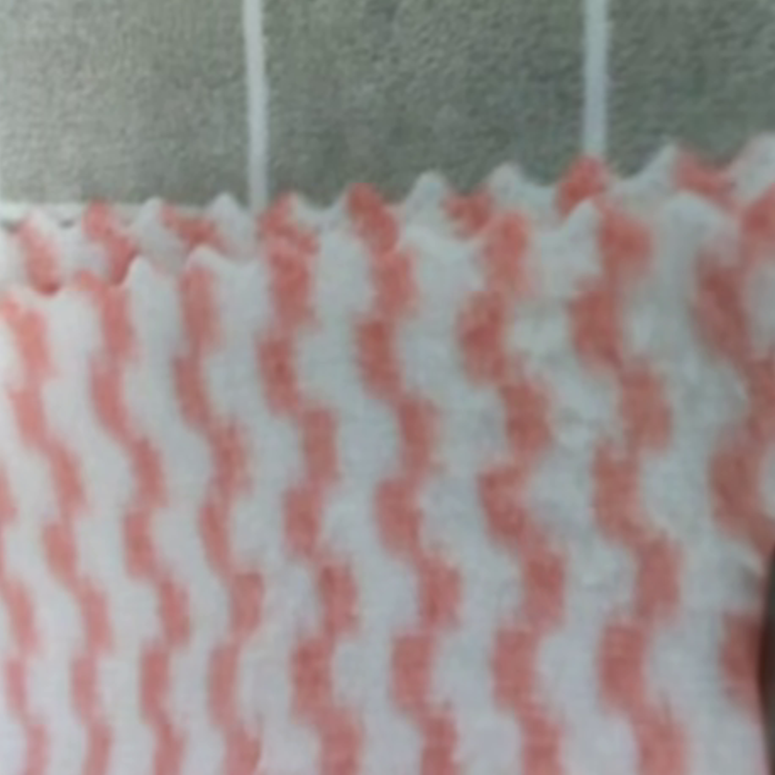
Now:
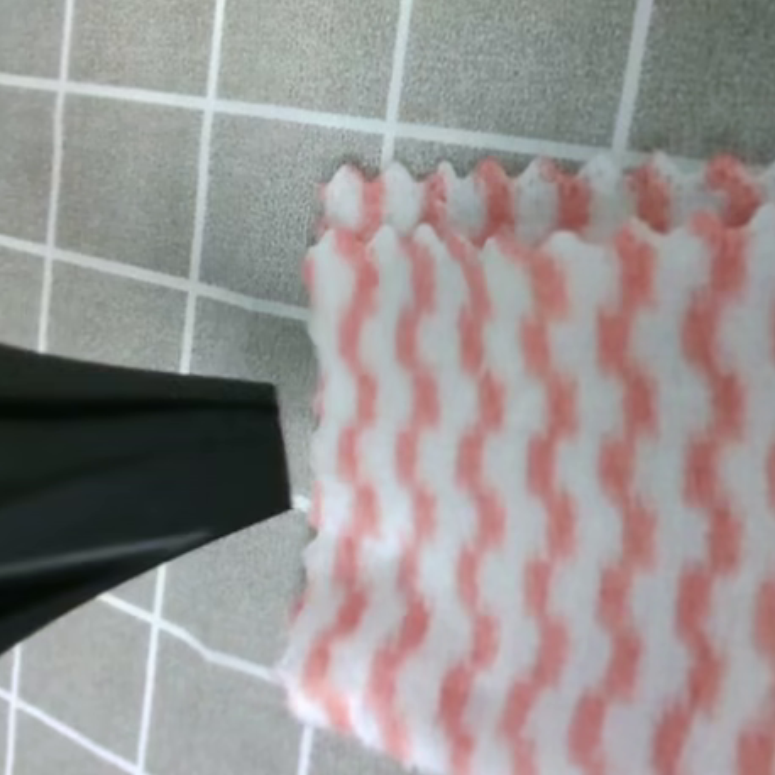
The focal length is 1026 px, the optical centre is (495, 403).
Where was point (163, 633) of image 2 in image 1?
out of view
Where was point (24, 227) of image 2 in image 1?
out of view
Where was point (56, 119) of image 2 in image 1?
out of view
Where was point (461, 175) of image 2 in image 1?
out of view
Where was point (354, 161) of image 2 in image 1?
out of view
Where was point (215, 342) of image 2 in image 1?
out of view
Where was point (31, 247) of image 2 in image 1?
out of view
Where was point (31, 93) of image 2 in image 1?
out of view
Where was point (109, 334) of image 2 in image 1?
out of view
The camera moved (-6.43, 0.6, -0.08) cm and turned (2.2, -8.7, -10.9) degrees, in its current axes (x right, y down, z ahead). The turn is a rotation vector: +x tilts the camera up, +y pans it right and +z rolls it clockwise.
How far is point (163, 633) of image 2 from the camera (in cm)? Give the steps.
Match in image 1: out of view, so can't triangulate
Depth ≈ 23.1 cm
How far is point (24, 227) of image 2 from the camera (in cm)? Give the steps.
Match in image 1: out of view, so can't triangulate
Depth ≈ 24.6 cm
